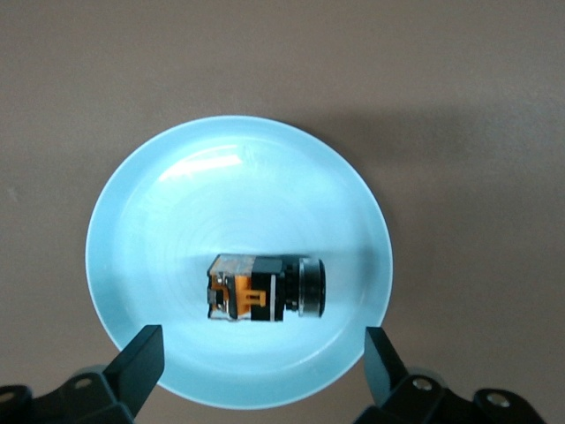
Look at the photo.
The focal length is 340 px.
Figure out the distance from the fingertips to the light blue plate near x=238, y=150. Answer in a sentence.
Answer: The distance separating the light blue plate near x=238, y=150 from the fingertips is 10.7 cm.
The orange switch near x=266, y=289: how far in front of the fingers, along the direction the hand points? Answer in a sentence.
Answer: The axial distance from the jaws to the orange switch near x=266, y=289 is 2.6 cm.
Tell me if the tool tip is pointed at the orange switch near x=266, y=289 with no more than 3.2 cm of miss. Write 1 for yes and 0 for no.
Answer: 1
